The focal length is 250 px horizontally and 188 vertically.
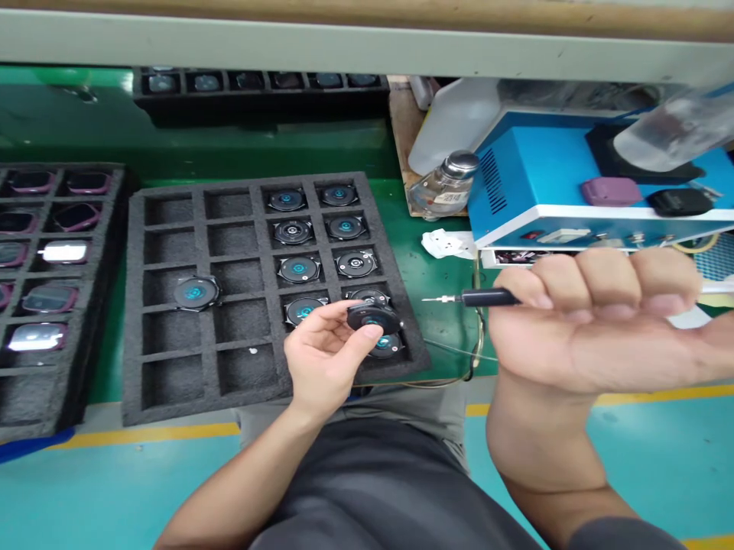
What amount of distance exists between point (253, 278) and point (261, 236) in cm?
7.2

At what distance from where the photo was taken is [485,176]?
1.090 feet

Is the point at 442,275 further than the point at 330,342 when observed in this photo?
Yes

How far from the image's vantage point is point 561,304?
140mm

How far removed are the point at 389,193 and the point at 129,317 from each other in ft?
1.350

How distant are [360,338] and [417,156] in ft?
1.121

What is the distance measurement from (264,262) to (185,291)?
95 millimetres

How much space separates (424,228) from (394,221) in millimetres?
47

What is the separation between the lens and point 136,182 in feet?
1.131

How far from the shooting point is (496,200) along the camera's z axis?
0.312 meters

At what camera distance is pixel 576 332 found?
0.156m

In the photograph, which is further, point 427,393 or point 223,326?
point 427,393

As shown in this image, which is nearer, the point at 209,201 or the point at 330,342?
the point at 330,342

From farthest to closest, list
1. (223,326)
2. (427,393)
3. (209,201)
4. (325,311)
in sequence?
(427,393), (209,201), (223,326), (325,311)

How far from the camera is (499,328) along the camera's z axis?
18.0cm

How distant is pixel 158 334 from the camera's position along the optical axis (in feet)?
0.869

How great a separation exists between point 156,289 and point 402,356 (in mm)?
316

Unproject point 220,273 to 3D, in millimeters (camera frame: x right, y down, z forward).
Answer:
(-187, -2, 300)

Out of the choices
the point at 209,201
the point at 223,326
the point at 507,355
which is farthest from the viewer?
the point at 209,201

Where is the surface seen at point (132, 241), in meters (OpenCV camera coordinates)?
(-0.287, -0.054, 0.282)

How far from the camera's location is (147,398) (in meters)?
0.232

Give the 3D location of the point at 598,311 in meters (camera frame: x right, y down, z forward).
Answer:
(0.120, 0.025, 0.137)

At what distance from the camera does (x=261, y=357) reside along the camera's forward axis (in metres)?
0.272
